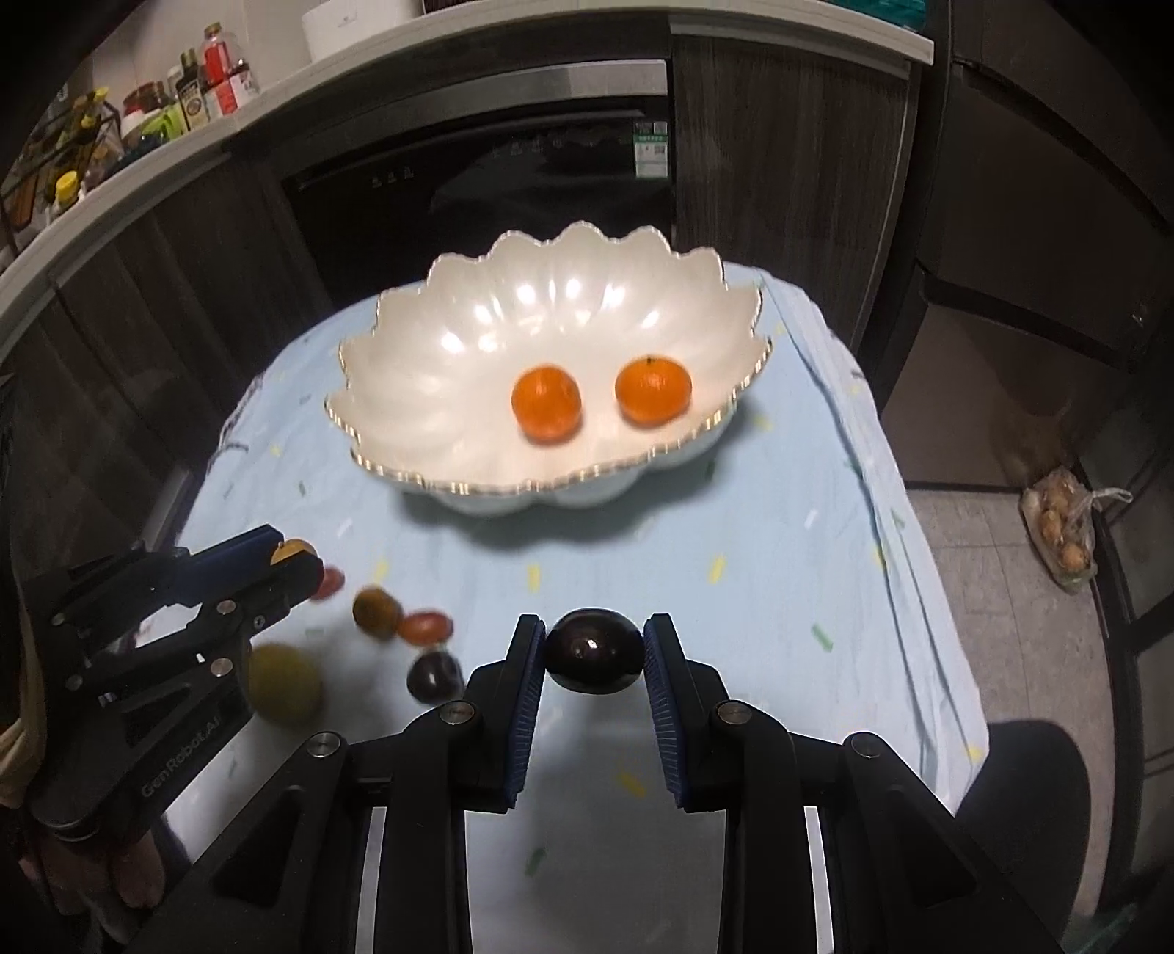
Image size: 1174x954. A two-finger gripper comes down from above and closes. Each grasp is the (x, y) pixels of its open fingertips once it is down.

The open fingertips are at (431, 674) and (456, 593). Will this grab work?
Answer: No

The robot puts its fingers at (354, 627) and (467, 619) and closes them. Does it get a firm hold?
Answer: Yes

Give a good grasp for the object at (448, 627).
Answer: [[382, 660], [407, 583]]

